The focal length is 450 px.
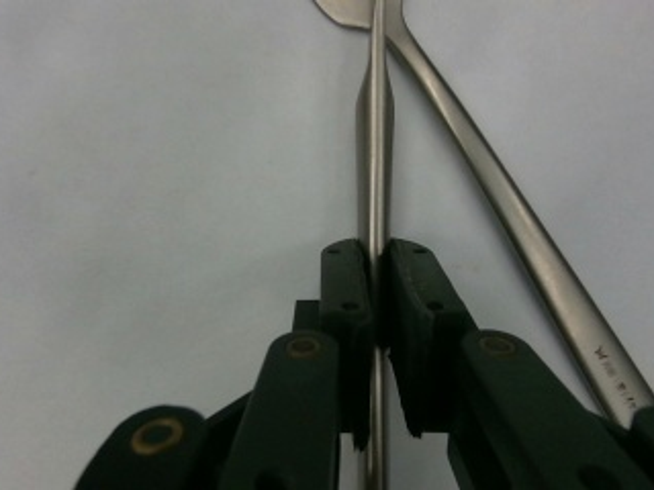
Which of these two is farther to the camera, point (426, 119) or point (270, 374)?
point (426, 119)

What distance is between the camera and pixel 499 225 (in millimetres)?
109

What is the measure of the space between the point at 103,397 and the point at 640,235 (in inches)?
5.61

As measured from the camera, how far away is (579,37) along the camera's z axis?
0.105 metres

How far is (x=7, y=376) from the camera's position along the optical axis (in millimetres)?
115

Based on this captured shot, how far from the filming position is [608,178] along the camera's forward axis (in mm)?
107

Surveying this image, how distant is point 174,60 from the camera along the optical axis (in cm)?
10.8

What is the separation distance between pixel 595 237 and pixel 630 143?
0.024 metres

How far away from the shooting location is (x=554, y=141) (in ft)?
0.351

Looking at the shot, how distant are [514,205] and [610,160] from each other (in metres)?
0.026

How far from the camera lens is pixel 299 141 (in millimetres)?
109

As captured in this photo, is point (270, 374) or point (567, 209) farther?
point (567, 209)

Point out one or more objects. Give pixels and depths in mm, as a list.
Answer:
- knife [375,131]: 104 mm

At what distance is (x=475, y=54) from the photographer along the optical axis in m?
0.106

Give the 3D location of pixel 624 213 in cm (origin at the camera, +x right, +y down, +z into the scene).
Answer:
(7.4, -0.8, 10.8)

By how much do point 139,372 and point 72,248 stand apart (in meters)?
0.036

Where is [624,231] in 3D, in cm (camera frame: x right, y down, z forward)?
(7.4, -0.3, 10.8)
